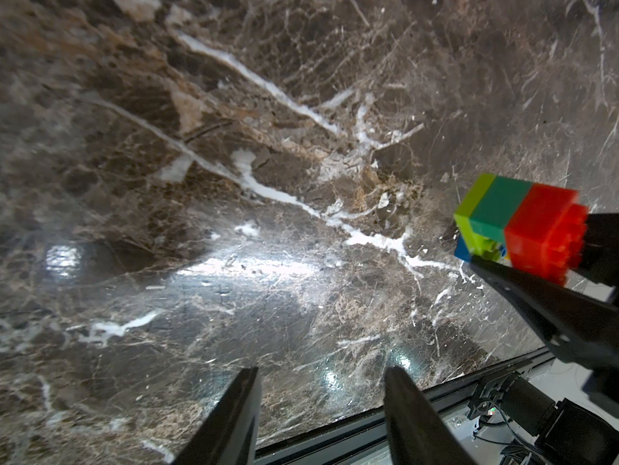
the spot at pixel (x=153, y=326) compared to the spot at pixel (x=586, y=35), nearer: the spot at pixel (x=153, y=326)
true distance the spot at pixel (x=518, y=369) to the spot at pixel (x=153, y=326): 0.574 metres
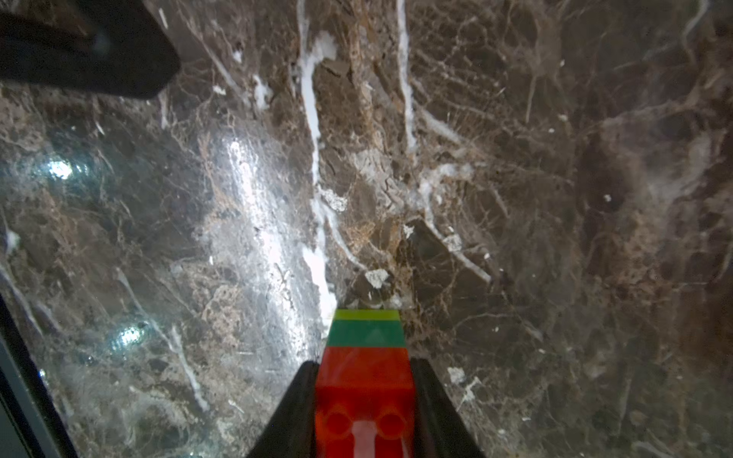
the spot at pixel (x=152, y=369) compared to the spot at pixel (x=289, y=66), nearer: the spot at pixel (x=289, y=66)
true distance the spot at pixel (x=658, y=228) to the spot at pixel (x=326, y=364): 0.157 metres
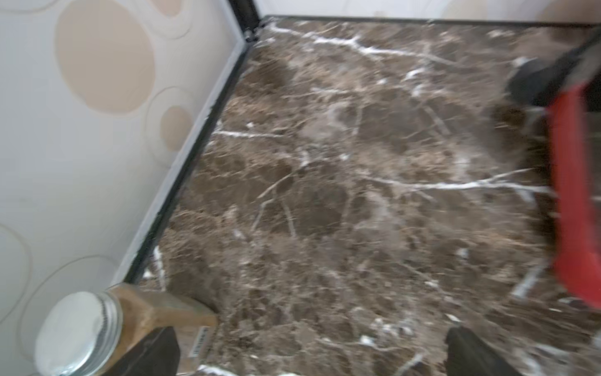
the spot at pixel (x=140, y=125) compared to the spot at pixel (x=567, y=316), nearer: the spot at pixel (x=567, y=316)
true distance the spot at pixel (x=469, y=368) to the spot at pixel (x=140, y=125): 0.379 metres
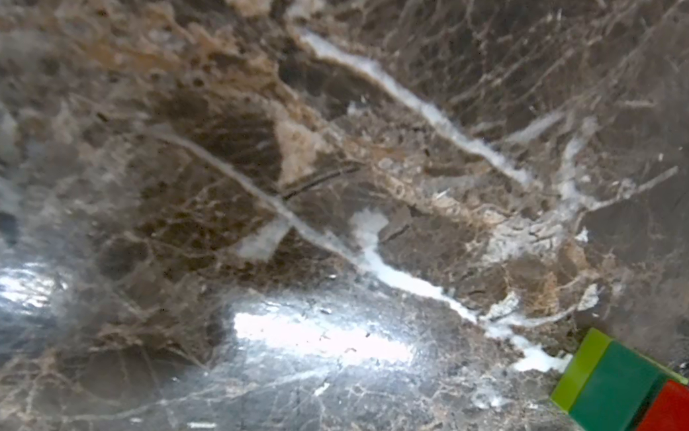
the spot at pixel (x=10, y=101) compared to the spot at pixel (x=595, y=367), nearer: the spot at pixel (x=10, y=101)
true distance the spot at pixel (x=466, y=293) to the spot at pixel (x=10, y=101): 0.125 metres
